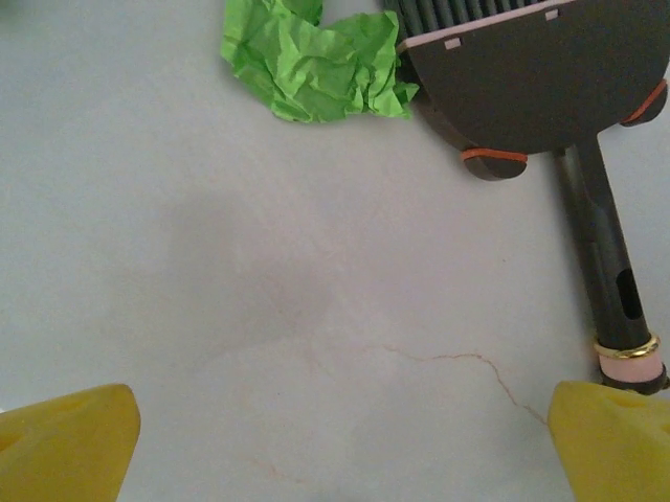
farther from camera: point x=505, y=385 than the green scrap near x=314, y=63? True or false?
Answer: true
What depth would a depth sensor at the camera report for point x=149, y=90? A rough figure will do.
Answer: Looking through the camera, point x=149, y=90 is about 152 mm away.
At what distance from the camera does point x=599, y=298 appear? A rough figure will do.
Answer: The depth of point x=599, y=298 is 207 mm.
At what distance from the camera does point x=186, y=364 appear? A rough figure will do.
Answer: Point x=186, y=364 sits 164 mm from the camera.
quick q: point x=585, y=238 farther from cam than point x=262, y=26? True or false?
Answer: true
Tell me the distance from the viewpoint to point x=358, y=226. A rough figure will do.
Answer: The z-distance from the camera to point x=358, y=226 is 182 mm.
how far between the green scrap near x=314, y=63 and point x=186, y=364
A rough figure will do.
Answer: The vector from the green scrap near x=314, y=63 to point x=186, y=364 has a length of 127 mm.
